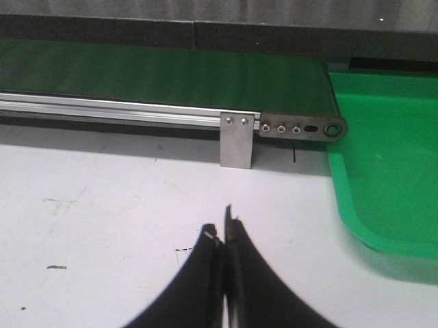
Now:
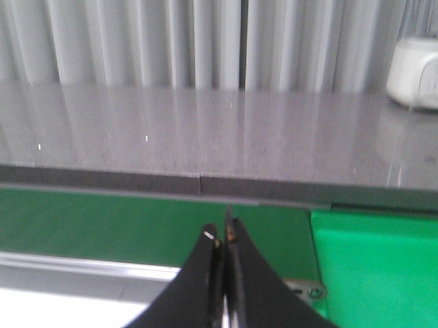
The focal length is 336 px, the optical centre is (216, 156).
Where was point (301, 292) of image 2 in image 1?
[316, 129]
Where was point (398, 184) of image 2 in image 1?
[432, 30]
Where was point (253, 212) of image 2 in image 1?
[258, 58]
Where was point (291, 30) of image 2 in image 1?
out of view
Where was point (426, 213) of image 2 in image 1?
out of view
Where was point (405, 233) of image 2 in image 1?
[432, 92]
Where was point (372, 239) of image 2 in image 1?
[393, 100]
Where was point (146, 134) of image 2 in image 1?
out of view
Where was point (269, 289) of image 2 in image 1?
on the gripper
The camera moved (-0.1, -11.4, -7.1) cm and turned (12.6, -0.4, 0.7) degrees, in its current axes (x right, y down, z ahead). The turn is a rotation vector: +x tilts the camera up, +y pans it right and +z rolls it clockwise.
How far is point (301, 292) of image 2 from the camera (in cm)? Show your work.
In image 1: (316, 129)
Lens distortion: small
Corrected for the turn = (316, 129) rotated by (-12.6, 0.4, -0.7) degrees = (319, 202)
Disparity in y = 202 - 292 = -90 px
Pixels from centre = 202 - 156 = 46 px
Depth = (focal length * move down - pixels from centre * move ahead) / disparity = (336 * (-11.4) - 46 * (-7.1)) / (-90) = (-3830.4 - (-326.6)) / (-90) = -3503.8 / (-90) = 38.9 cm
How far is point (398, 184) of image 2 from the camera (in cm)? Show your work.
In image 1: (432, 30)
Lens distortion: small
Corrected for the turn = (432, 30) rotated by (-12.6, 0.4, -0.7) degrees = (422, 106)
Disparity in y = 106 - 184 = -78 px
Pixels from centre = 106 - 156 = -50 px
Depth = (focal length * move down - pixels from centre * move ahead) / disparity = (336 * (-11.4) - (-50) * (-7.1)) / (-78) = (-3830.4 - 355) / (-78) = -4185.4 / (-78) = 53.7 cm
